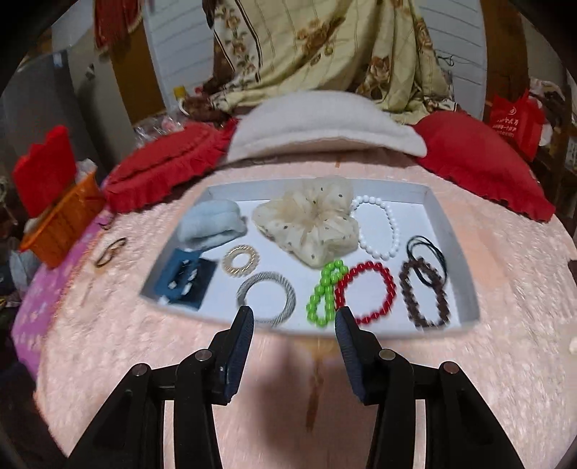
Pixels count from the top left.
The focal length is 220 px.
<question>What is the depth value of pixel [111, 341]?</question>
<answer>Maybe 7.7 in.</answer>
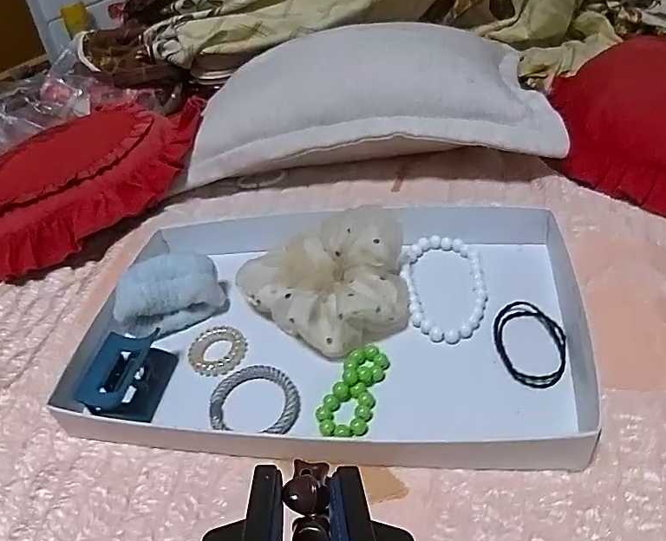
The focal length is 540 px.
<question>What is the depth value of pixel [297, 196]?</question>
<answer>Maybe 21.0 in.</answer>
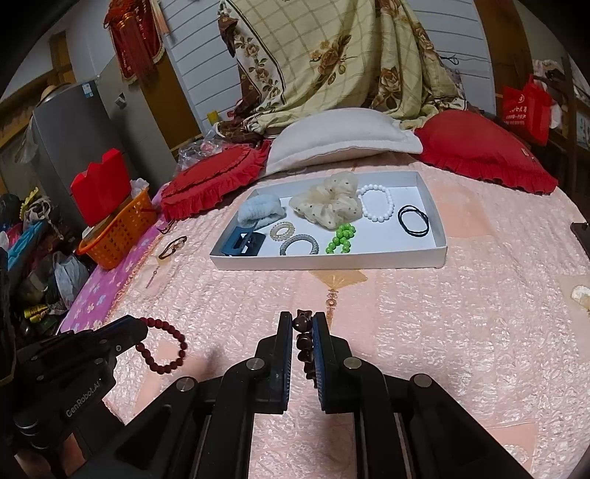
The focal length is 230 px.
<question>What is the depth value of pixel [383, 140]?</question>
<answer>Maybe 16.5 in.</answer>
